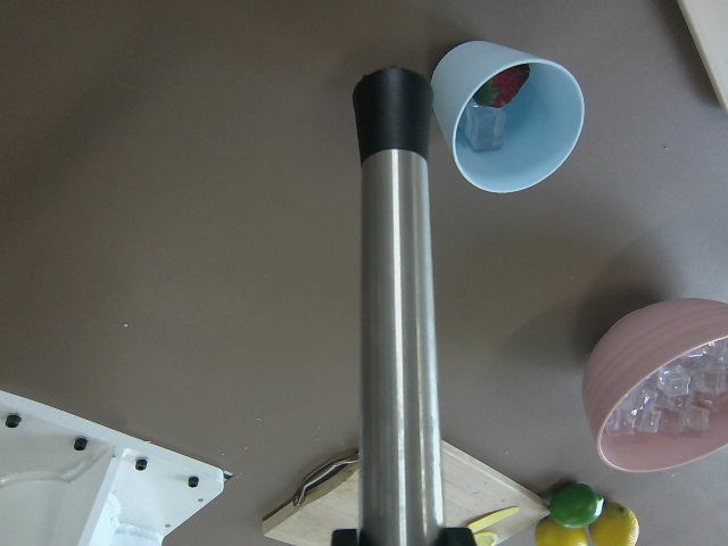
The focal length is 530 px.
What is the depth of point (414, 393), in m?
0.138
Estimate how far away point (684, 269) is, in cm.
51.0
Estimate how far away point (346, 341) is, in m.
0.485
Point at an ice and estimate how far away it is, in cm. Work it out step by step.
Pixel: (484, 127)
Edges: (480, 150), (486, 107)
Apparent span = sqrt((486 - 480)^2 + (150 - 107)^2) = 43 px
True span: about 2.8 cm
Distance from the camera = focal length * true span / apparent span = 530 * 2.8 / 43 = 34.5 cm
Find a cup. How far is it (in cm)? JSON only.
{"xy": [547, 108], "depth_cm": 32.0}
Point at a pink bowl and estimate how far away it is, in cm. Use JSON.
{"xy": [655, 334], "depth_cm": 45.4}
